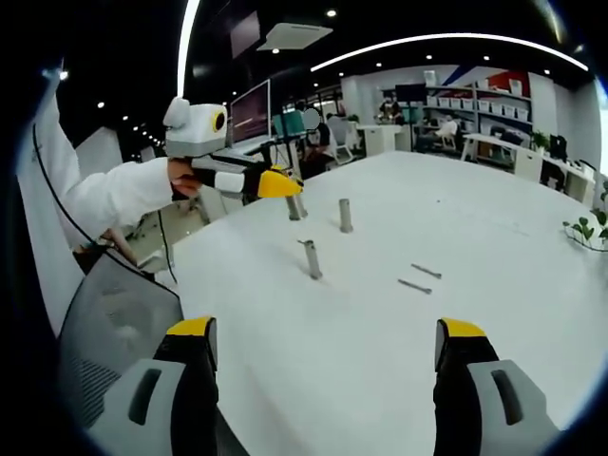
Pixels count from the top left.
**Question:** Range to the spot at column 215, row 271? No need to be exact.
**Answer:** Approximately 35 cm.

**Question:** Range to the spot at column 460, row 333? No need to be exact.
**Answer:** Approximately 7 cm.

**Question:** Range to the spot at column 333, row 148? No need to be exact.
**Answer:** Approximately 243 cm.

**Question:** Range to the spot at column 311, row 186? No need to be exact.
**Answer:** Approximately 68 cm.

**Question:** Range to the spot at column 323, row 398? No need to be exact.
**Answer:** Approximately 15 cm.

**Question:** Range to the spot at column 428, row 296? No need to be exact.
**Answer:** Approximately 23 cm.

